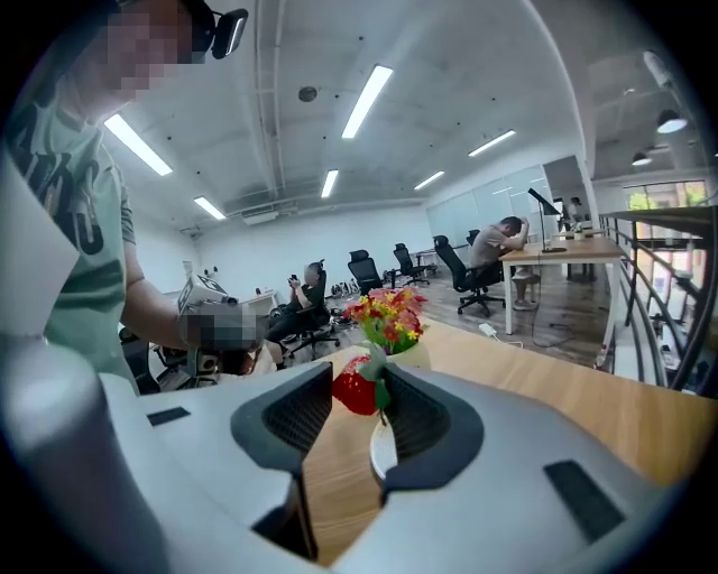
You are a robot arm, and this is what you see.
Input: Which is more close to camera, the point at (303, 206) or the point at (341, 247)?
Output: the point at (303, 206)
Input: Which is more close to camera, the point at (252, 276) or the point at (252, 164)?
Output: the point at (252, 164)
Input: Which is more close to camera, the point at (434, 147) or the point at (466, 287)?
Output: the point at (466, 287)
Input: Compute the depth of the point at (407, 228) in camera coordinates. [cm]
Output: 592 cm
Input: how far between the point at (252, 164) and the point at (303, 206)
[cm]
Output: 191 cm
